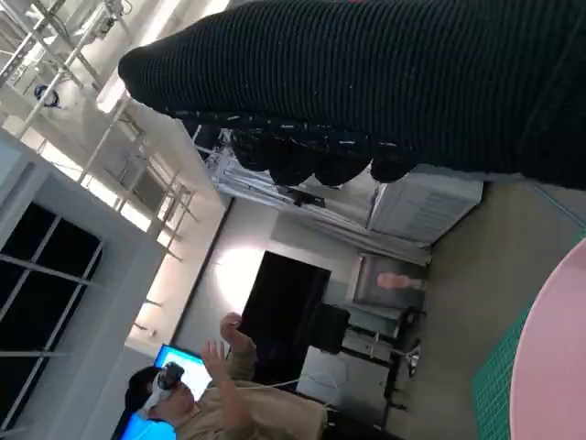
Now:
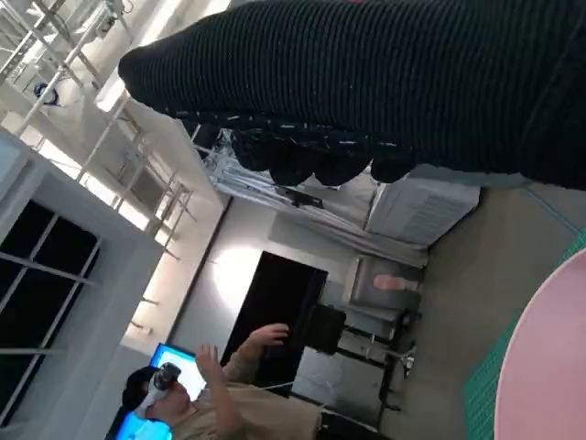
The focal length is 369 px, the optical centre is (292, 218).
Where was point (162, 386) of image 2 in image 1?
[166, 386]
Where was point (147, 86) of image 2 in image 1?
on the gripper
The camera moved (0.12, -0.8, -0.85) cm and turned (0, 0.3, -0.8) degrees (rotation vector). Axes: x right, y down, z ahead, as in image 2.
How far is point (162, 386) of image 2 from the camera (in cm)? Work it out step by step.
Same point in image 1: (166, 386)
Lens distortion: small
With the camera's turn undone = (166, 386) rotated by (0, -0.3, 0.8) degrees = (161, 385)
Shift in x = 161 - 162 = -1 px, too small to triangulate
Estimated depth ~ 121.4 cm
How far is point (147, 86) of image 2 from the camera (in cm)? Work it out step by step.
Same point in image 1: it moves with the camera, so can't triangulate
Estimated depth ~ 9.7 cm
